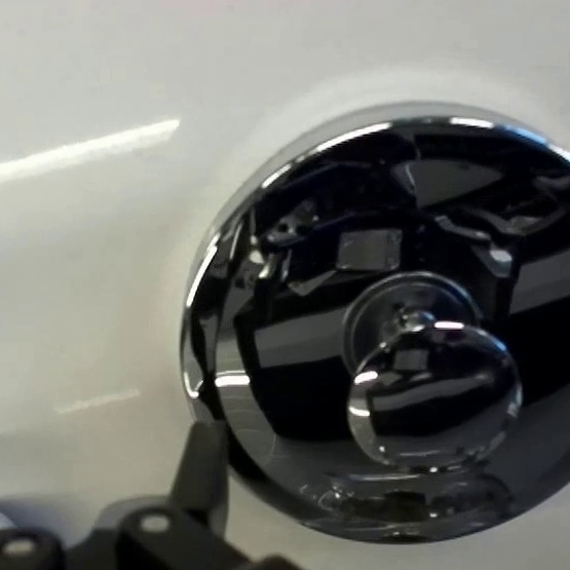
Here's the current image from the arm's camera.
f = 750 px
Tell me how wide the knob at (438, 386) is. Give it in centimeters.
5 centimeters wide.
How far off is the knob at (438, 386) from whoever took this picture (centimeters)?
Roughly 20 centimeters.
